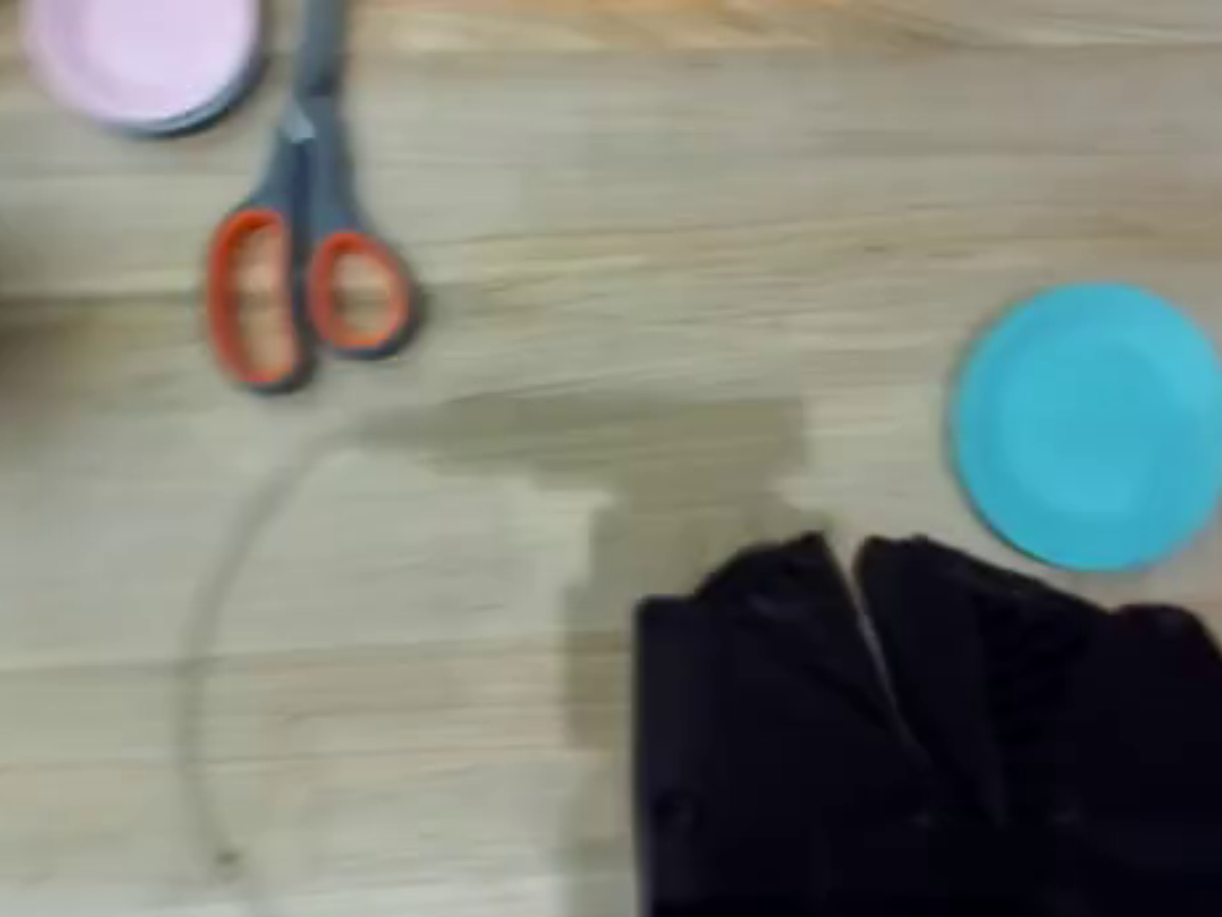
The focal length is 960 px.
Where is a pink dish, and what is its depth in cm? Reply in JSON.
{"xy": [147, 54], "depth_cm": 36.5}
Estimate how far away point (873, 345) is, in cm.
38.7
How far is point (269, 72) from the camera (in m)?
0.377
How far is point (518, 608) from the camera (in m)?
0.374
